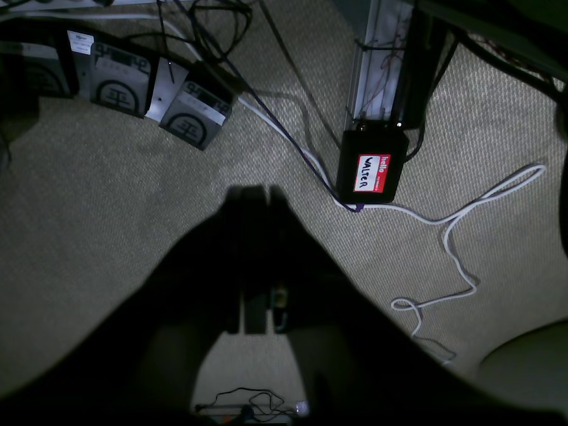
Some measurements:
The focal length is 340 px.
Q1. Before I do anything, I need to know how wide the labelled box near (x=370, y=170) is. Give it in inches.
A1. My estimate is 3.5 inches.

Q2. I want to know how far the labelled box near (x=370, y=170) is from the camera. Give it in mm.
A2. About 493 millimetres from the camera.

